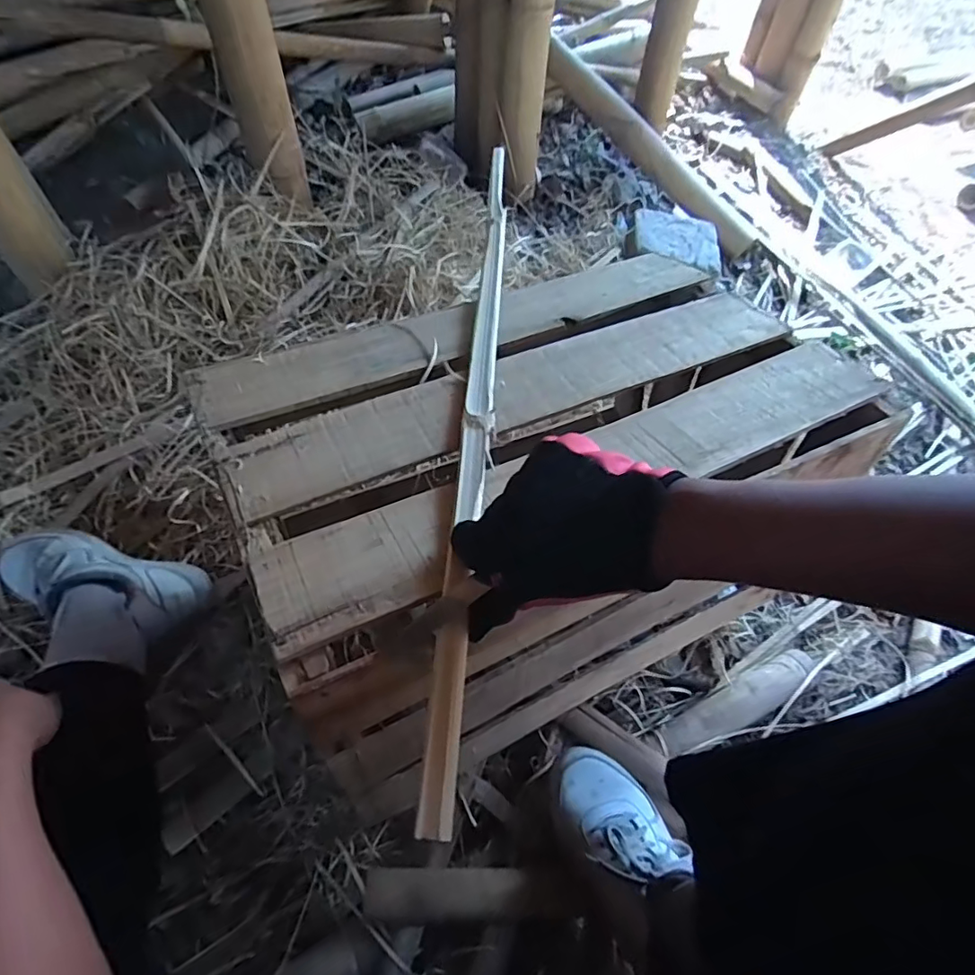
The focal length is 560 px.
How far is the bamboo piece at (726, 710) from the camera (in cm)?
75.9
